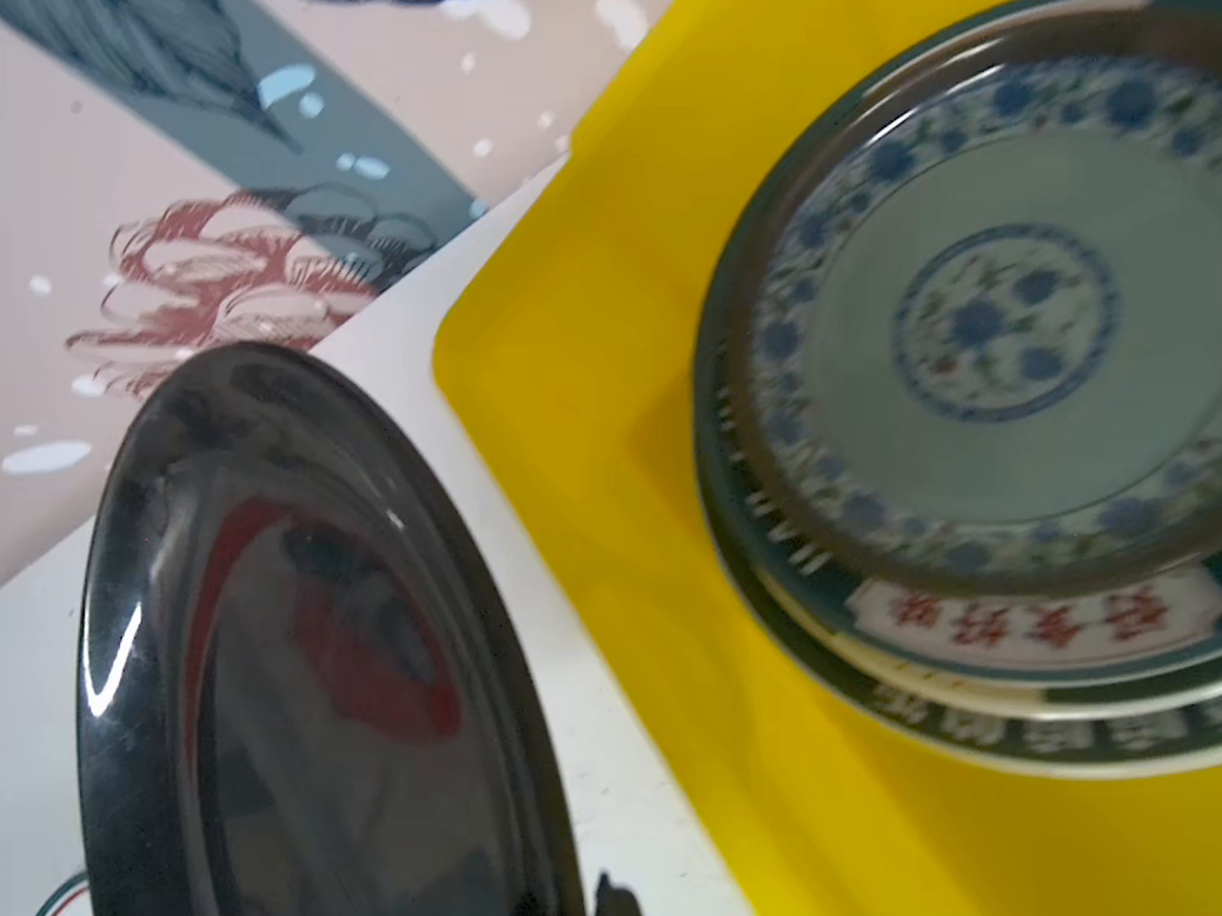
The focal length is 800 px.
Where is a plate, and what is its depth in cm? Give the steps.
Location: (1077, 249)
Opposite edges: (1069, 10), (1075, 591)
Span in the image = √((1075 − 1069)² + (591 − 10)²) = 581 px
Real span ≈ 14.8 cm
Depth = focal length × real span ÷ span in the image = 800 × 14.8 ÷ 581 = 20.4 cm
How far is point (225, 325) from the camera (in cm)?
48.5
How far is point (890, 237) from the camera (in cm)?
23.6
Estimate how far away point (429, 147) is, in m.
0.408
